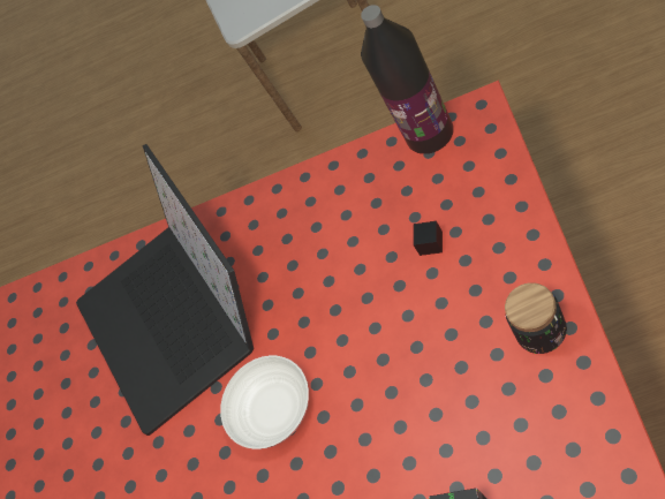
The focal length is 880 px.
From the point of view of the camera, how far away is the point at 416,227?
4.621ft

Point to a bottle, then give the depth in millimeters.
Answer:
(405, 83), 1359 millimeters

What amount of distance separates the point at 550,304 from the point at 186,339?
0.64 m

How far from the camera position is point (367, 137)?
5.201ft

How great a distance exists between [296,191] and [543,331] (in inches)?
22.27

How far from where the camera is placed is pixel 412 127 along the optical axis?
4.769 feet

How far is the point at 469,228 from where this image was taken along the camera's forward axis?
1416mm

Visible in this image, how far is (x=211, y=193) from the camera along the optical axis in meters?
2.96

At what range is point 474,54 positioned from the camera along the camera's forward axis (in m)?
2.81

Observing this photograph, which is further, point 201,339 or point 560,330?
point 201,339

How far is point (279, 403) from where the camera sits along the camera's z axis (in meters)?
1.39

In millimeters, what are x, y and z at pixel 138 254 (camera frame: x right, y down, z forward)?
(-358, 8, 1642)

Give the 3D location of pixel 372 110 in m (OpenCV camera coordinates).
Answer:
(0.132, -0.456, 2.864)

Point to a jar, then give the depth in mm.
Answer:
(535,318), 1199 mm

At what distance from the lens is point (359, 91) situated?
2.92m

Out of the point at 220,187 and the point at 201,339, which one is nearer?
the point at 201,339

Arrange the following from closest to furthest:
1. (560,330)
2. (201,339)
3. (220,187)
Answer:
(560,330)
(201,339)
(220,187)

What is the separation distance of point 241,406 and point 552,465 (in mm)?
497

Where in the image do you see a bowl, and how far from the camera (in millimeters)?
[264, 402], 1404 millimeters

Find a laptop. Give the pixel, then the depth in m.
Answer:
(168, 314), 1.550 m

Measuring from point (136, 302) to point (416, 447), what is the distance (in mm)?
598
